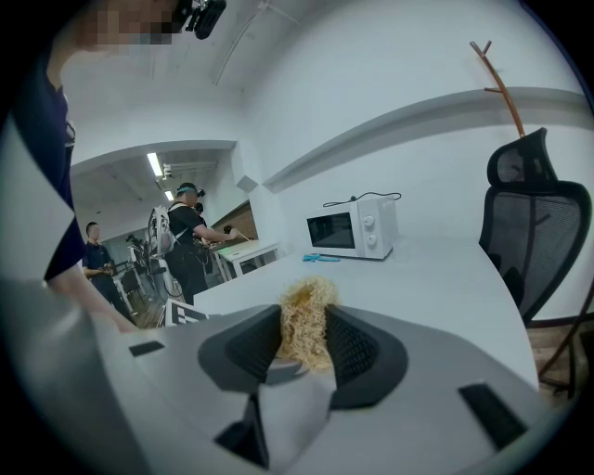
Taking depth into account, the surface at (336, 227) and the surface at (238, 118) are 204cm apart.
Taking depth into account, the surface at (337, 322) and the surface at (262, 259) are 212cm apart.
Taking depth into account, the surface at (357, 231) and the surface at (310, 186) are 89cm apart.
The range from the camera to the surface at (310, 186) is 129cm.
Of the surface at (238, 118) and the surface at (337, 322), the one sitting further away is the surface at (238, 118).
Depth-wise, the surface at (262, 259) exceeds the surface at (332, 278) by 160cm.
The scene depth at the surface at (336, 227) is 62cm.
The estimated depth of the surface at (357, 231) from the camera is 54cm.
